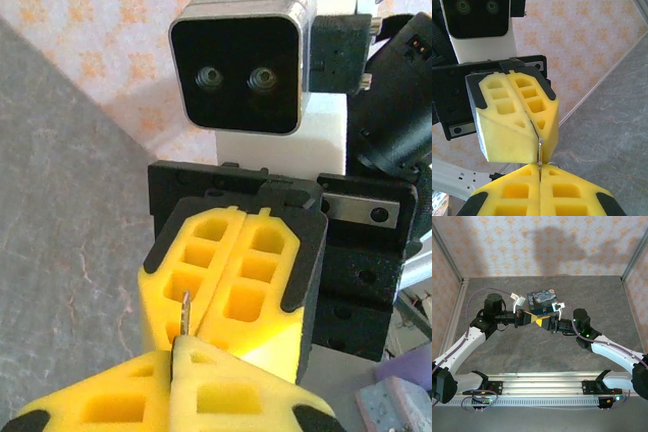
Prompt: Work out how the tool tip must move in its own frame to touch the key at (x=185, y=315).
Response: Right 0.1 inches, up 0.1 inches, forward 0.5 inches

